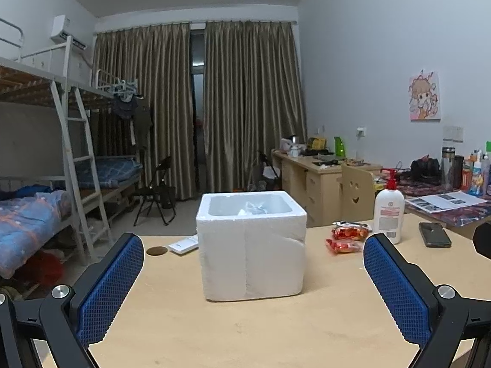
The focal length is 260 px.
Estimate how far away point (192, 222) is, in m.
2.95
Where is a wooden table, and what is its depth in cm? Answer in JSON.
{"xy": [251, 344], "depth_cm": 30.6}
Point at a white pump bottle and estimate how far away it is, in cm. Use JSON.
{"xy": [389, 211], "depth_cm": 58.5}
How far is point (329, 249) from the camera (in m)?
0.61
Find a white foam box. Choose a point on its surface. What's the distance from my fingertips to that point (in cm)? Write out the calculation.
Where the fingertips would meet: at (252, 226), depth ≈ 13.1 cm
White foam box: at (251, 245), depth ≈ 40.5 cm
Forward = object depth - fingertip depth = 40.5 - 13.1 = 27.4 cm
Right of the fingertips ≈ -0.2 cm
Down from the fingertips ≈ 10.6 cm
Total distance = √(forward² + right² + down²) = √(27.4² + (-0.2)² + 10.6²) = 29.4 cm
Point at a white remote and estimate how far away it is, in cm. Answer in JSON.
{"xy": [184, 244], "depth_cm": 62.4}
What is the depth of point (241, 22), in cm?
372.5
